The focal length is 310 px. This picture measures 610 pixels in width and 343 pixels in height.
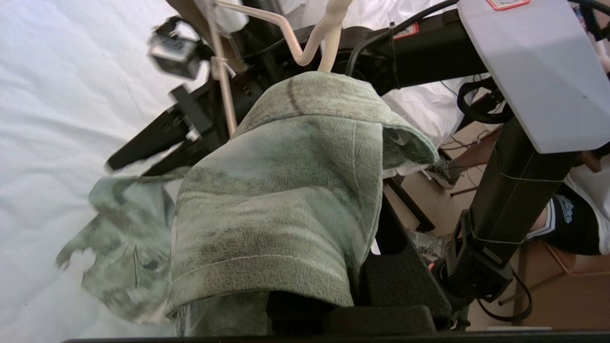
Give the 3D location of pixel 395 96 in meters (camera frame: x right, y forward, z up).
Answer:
(0.289, 1.001, 0.240)

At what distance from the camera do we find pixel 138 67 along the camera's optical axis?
0.54 metres

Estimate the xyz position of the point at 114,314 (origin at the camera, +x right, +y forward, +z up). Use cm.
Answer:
(-23.0, 37.0, -17.2)

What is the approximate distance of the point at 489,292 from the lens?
44.5 cm

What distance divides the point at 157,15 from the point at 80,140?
313mm

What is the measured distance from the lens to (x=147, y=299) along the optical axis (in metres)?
0.38

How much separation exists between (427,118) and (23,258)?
1018mm

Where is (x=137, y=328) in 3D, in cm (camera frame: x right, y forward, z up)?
(-20.3, 37.0, -19.0)

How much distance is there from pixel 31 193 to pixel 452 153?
1.98 metres

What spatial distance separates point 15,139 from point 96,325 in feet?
0.86

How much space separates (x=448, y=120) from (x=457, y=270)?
2.418 ft

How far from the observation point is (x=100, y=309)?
36.7 cm

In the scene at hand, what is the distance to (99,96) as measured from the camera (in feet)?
1.59

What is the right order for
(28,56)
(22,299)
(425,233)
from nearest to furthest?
1. (22,299)
2. (28,56)
3. (425,233)

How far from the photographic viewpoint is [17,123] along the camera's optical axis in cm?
41.4

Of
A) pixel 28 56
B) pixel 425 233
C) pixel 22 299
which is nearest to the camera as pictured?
pixel 22 299

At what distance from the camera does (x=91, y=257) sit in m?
0.38

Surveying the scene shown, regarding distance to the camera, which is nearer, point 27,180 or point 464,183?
point 27,180

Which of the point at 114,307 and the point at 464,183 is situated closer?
the point at 114,307

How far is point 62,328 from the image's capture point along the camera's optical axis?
34.0 centimetres

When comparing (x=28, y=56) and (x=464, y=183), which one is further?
(x=464, y=183)

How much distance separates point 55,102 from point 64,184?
130 mm

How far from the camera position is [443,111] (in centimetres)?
105.1
